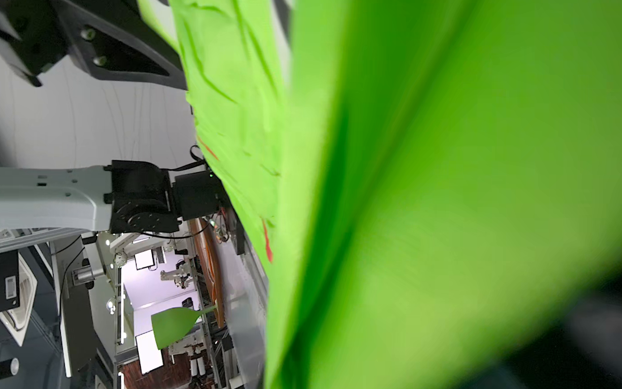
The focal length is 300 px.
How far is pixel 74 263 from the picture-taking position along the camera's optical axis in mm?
823

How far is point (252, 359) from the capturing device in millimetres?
391

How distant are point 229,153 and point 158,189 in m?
0.297

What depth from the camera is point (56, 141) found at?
566mm

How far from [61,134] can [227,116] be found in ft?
2.189

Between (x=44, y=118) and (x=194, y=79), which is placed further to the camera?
(x=44, y=118)

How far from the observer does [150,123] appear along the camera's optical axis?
0.626 metres

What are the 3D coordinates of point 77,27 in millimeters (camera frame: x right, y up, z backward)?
(-122, 81, -142)

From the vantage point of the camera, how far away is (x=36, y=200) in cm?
28.5

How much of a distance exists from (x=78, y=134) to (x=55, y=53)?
53.7cm

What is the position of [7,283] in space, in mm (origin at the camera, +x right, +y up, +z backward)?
(-831, -228, -753)

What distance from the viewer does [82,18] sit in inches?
5.37

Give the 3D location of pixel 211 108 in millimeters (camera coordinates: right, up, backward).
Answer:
(-38, 31, -111)

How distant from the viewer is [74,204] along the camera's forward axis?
30.3cm

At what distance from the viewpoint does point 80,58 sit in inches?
6.18

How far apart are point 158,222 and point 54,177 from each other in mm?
118

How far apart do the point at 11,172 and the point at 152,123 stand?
1.240 feet

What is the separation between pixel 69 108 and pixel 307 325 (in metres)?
0.688

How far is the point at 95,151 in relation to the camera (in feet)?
2.016
